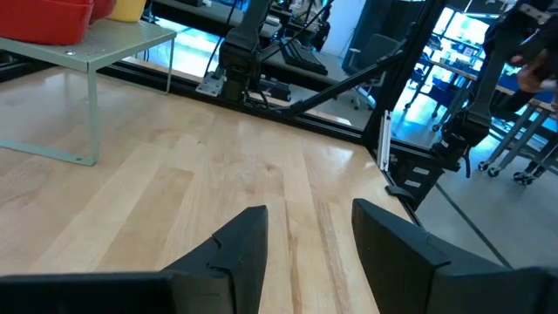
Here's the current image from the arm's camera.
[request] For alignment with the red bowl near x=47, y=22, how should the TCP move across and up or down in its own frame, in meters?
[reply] The gripper should go 0.248 meters to the left and 0.090 meters up.
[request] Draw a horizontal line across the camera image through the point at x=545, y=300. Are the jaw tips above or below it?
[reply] The jaw tips appear above the point at x=545, y=300 in the camera image.
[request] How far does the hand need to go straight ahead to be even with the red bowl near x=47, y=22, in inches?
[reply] Estimated 8.5 inches.
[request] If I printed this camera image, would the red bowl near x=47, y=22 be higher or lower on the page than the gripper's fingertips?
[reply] In the camera image, the red bowl near x=47, y=22 appears higher than the gripper's fingertips.
